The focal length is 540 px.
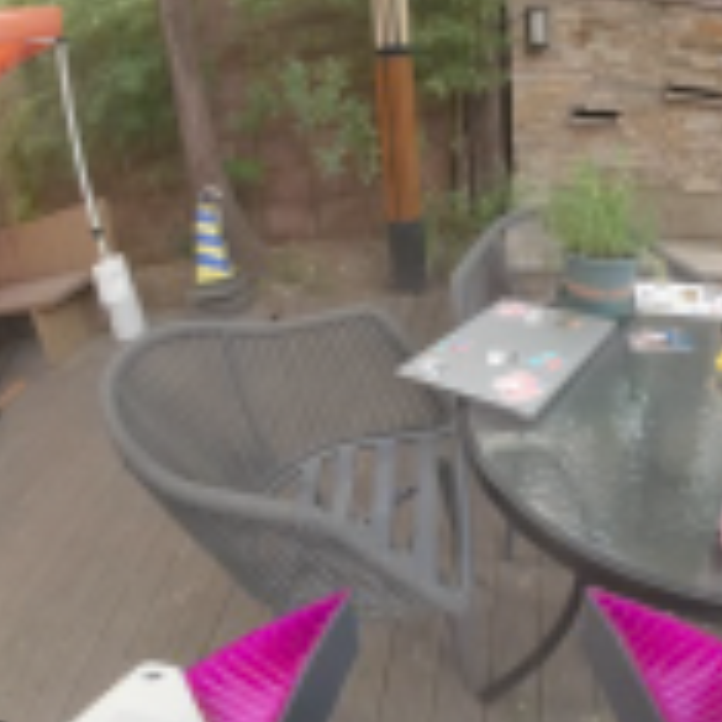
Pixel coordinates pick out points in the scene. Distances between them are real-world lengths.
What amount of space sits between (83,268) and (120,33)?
1530mm

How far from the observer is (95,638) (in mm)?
1244

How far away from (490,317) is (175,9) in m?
2.895

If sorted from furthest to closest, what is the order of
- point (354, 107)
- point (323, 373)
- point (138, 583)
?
1. point (354, 107)
2. point (138, 583)
3. point (323, 373)

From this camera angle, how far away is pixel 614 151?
10.448ft

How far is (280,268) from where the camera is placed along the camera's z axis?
11.959 ft

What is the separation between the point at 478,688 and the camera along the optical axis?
102.8 centimetres

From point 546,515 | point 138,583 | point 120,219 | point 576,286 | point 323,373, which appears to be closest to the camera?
point 546,515

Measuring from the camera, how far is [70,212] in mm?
3035

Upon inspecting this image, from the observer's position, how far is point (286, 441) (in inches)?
44.95

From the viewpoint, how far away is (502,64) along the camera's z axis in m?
3.112

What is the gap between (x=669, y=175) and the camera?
314.9cm

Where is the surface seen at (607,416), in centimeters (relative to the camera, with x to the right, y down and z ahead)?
(31.5, 7.1, 64.0)

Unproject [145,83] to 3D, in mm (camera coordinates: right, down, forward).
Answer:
(-1418, -1682, 2793)

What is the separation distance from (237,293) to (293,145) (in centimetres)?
109.4

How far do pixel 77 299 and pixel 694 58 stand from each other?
432.7cm

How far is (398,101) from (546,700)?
8.508 feet

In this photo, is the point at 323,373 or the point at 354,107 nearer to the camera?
the point at 323,373

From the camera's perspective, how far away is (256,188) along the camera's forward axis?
364.6 centimetres

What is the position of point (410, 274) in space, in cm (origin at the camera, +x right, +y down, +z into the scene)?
(26.6, -48.6, 299.9)

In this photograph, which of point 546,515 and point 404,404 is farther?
point 404,404

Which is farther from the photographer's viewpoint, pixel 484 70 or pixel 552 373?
pixel 484 70

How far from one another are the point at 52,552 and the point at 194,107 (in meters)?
2.499
